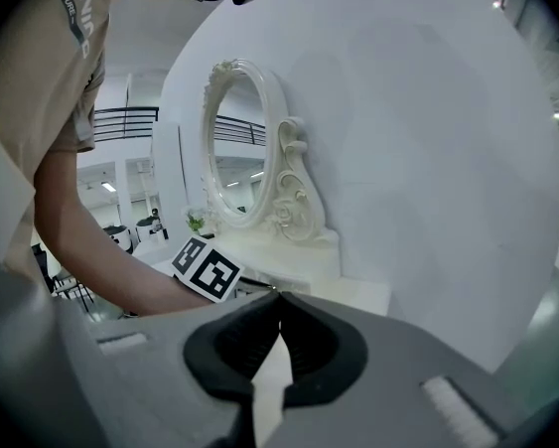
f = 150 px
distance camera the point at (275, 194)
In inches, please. about 16.4in
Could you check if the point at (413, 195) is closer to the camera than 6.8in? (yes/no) no
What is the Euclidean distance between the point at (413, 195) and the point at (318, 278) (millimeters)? about 251mm
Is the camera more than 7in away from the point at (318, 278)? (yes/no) yes
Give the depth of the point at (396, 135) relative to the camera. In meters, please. about 0.224m
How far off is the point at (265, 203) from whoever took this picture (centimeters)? about 44.4cm
